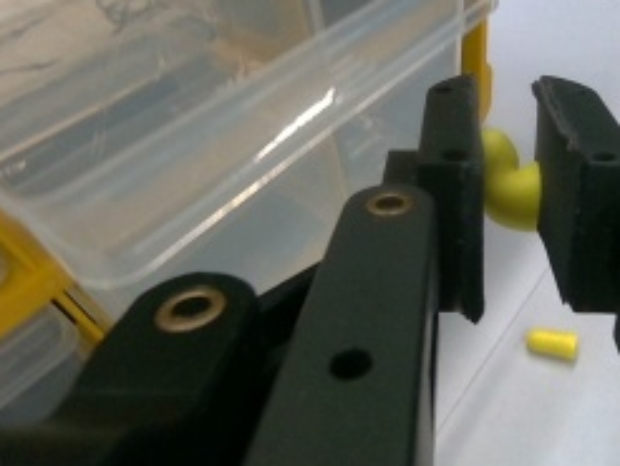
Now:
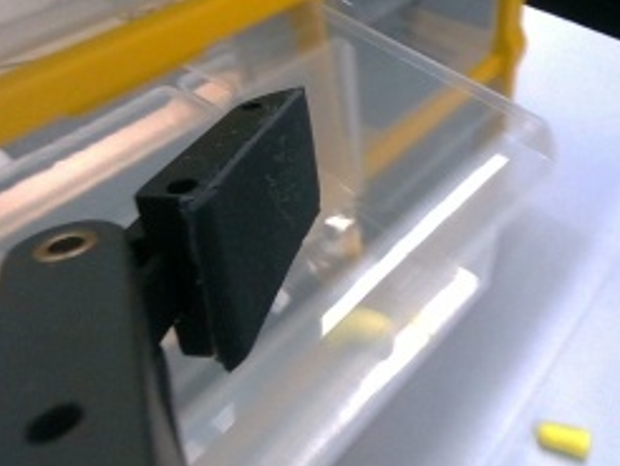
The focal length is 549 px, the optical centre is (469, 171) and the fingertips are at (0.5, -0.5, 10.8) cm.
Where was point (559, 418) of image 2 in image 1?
[547, 326]
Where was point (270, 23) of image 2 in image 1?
out of view
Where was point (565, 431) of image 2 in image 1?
[553, 336]
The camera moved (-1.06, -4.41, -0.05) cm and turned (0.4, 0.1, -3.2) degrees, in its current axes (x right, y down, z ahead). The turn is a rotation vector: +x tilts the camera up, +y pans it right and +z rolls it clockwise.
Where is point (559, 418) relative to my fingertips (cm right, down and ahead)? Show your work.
Same point in image 1: (547, 326)
Lens distortion: small
Corrected for the turn = (547, 326) rotated by (-0.4, -0.1, 3.2) degrees = (537, 334)
Parallax in y = 334 - 418 = -84 px
Pixels from centre = 334 - 171 = 163 px
Depth = (focal length * move down - pixels from centre * move ahead) / parallax = (549 * (-4.41) - 163 * (-0.05)) / (-84) = (-2421.09 - (-8.15)) / (-84) = -2412.94 / (-84) = 28.7 cm
Right of the camera = (x - centre x) * depth / focal length = (559 - 469) * 28.7 / 549 = 4.7 cm
Down from the camera = (y - centre y) * depth / focal length = (418 - 171) * 28.7 / 549 = 12.9 cm
Offset = (right, down, depth) - fingertips = (4.7, 12.9, 28.7) - (0.5, -0.5, 10.8) = (4.2, 13.4, 17.9) cm
If I closed now, would that point be between the fingertips? no
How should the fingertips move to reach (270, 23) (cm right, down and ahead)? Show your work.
Same point in image 1: out of view, so can't triangulate
Depth ~ 18.6 cm
Right of the camera = (x - centre x) * depth / focal length = (270 - 469) * 18.6 / 549 = -6.7 cm
Down from the camera = (y - centre y) * depth / focal length = (23 - 171) * 18.6 / 549 = -5.0 cm
Offset = (right, down, depth) - fingertips = (-6.7, -5.0, 18.6) - (0.5, -0.5, 10.8) = (-7.2, -4.5, 7.8) cm
If I closed now, would that point be between the fingertips? no
